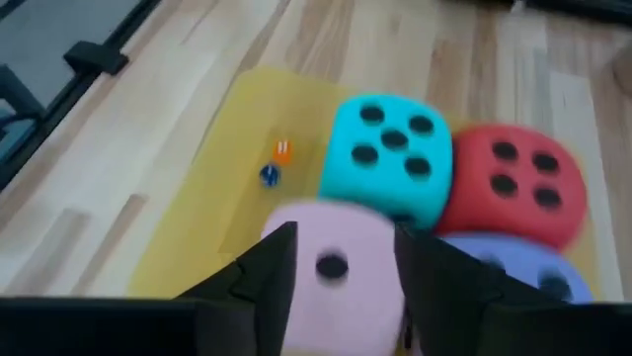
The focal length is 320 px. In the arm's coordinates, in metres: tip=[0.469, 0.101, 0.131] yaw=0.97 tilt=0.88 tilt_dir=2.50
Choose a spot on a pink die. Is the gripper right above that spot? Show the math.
Pink die: at (348, 302)
Spot straight below the gripper: (331, 275)
Gap right in the picture ≈ 0.008 m
Gap up in the picture ≈ -0.013 m
Picture right, in the arm's axes = (cos(yaw), sin(yaw)) = (cos(0.97), sin(0.97)) = (0.565, 0.825)
Picture up, in the arm's axes = (-sin(yaw), cos(yaw)) = (-0.825, 0.565)
Move = gap right × picture right + gap up × picture up = 0.008 × (0.565, 0.825) + (-0.013) × (-0.825, 0.565) = (0.015, -0.001) m
New position = tip + move = (0.469, 0.101) + (0.015, -0.001) = (0.484, 0.100) m
Length of the move = √(0.015² + (-0.001)²) = 0.015 m
Lined up (within 0.02 m)? 0.015 < 0.02, so yes
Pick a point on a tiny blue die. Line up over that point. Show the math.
Tiny blue die: at (271, 171)
Spot straight below the gripper: (331, 275)
Gap right in the picture ≈ -0.042 m
Gap up in the picture ≈ 0.097 m
Picture right, in the arm's axes = (cos(yaw), sin(yaw)) = (cos(0.97), sin(0.97)) = (0.565, 0.825)
Picture up, in the arm's axes = (-sin(yaw), cos(yaw)) = (-0.825, 0.565)
Move = gap right × picture right + gap up × picture up = -0.042 × (0.565, 0.825) + 0.097 × (-0.825, 0.565) = (-0.104, 0.020) m
New position = tip + move = (0.469, 0.101) + (-0.104, 0.020) = (0.365, 0.121) m
Length of the move = √((-0.104)² + 0.020²) = 0.106 m
Lined up to begin with (within 0.02 m)? 0.106 ≥ 0.02, so no
